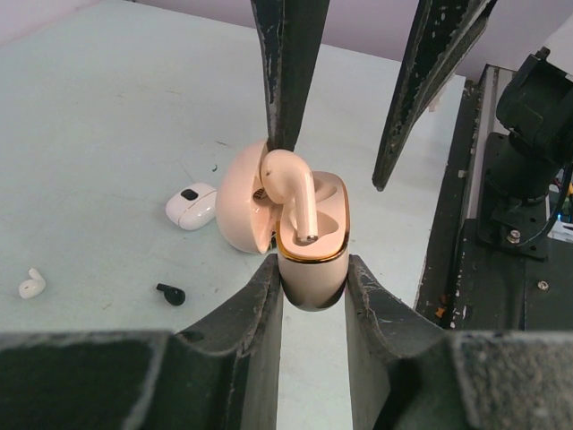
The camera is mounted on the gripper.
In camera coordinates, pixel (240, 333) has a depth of 0.078 m.
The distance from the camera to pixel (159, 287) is 0.343 m.
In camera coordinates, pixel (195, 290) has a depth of 0.346 m.
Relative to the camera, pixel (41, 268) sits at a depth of 0.364 m.
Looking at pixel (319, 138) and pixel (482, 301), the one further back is pixel (319, 138).
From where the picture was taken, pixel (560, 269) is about 0.348 m away.
